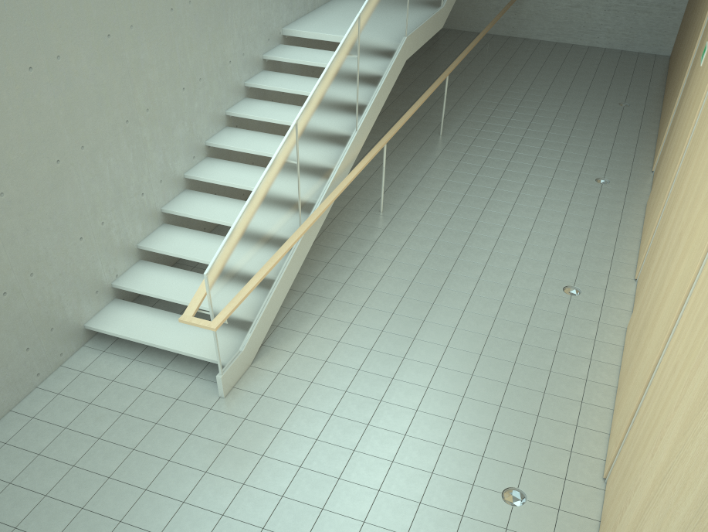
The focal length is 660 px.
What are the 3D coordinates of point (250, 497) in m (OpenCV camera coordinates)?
(-0.77, 1.65, 4.57)

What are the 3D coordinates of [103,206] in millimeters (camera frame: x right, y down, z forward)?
(-2229, -500, 6215)

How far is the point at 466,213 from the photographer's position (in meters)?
8.62

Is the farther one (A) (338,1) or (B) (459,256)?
(A) (338,1)

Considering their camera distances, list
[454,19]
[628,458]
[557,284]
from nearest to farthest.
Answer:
[628,458], [557,284], [454,19]

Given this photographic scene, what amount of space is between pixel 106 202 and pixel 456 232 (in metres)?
3.93

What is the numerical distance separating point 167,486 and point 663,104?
1055cm

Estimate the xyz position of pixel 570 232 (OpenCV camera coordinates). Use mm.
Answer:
(2575, -367, 8248)

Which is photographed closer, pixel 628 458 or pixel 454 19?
pixel 628 458

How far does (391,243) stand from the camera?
311 inches

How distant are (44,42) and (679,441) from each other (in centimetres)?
509

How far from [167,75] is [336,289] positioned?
2.50 m

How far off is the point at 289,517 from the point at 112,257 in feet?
10.6

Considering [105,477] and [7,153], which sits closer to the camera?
[105,477]

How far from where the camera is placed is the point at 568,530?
4.37 metres

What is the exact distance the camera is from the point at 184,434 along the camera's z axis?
514cm

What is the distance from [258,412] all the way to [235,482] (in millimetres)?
787

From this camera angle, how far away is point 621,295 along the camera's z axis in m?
7.07

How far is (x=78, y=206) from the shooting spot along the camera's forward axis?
5915 mm

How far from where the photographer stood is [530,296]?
7015mm

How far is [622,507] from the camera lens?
11.9 ft

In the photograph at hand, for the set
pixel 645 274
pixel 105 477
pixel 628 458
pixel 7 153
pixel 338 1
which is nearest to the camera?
pixel 628 458

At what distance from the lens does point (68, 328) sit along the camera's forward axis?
5.92 meters
